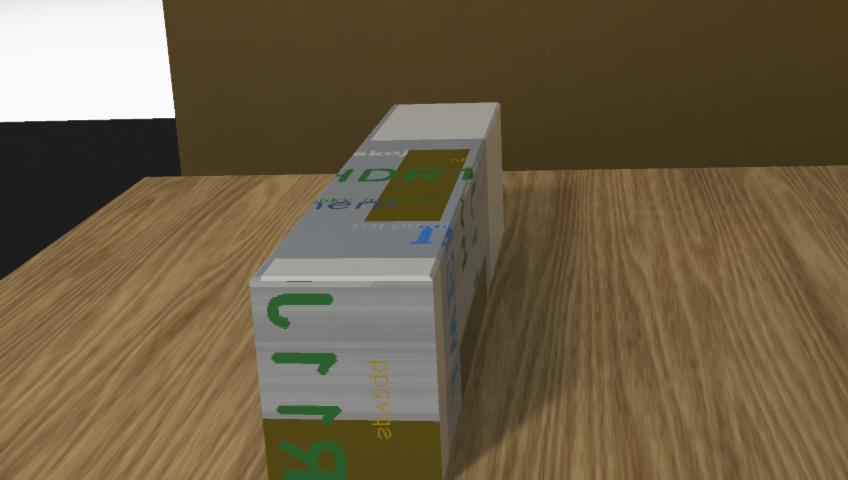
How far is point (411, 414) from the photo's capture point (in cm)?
24.6

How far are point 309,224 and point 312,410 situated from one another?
48 mm

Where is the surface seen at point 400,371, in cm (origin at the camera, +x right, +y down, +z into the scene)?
(-0.5, 2.7, 24.3)

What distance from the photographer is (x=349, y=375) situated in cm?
24.5

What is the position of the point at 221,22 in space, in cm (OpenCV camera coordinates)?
(-10.0, -10.7, 58.8)

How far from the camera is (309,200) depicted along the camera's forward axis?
1.571ft

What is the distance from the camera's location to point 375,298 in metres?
0.239

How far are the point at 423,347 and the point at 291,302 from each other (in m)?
0.028

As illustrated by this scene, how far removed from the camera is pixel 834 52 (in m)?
0.556

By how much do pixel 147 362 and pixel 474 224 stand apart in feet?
0.316

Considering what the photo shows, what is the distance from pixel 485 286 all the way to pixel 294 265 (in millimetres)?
113

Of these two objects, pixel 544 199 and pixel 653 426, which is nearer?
pixel 653 426

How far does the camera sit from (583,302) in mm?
352

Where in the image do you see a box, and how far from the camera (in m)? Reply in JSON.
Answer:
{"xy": [382, 301], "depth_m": 0.239}

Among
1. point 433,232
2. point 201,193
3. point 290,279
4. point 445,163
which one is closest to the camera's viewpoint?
point 290,279

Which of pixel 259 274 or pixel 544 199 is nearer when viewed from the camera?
pixel 259 274

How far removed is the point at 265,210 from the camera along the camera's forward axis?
18.41 inches

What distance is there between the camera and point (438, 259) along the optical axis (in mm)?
248
